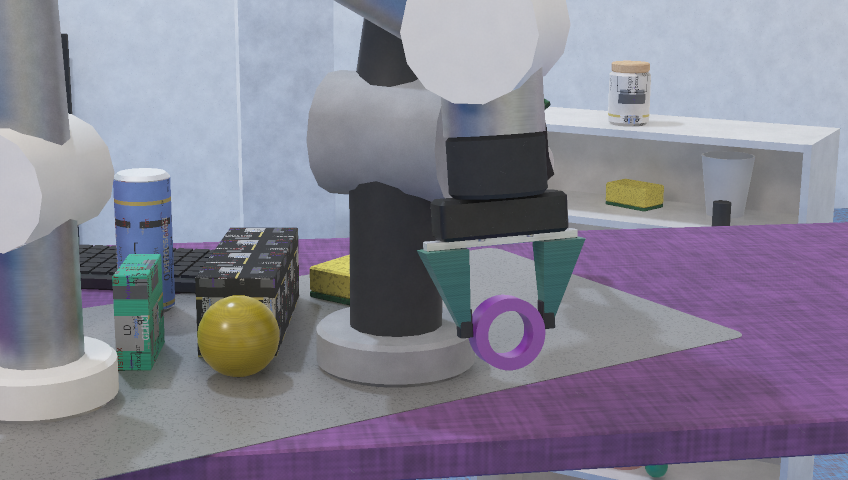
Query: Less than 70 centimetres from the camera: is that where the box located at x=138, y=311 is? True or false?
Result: false
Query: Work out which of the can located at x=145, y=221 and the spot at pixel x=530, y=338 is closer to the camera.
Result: the spot at pixel x=530, y=338
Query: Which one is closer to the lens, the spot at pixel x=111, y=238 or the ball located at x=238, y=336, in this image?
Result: the ball located at x=238, y=336
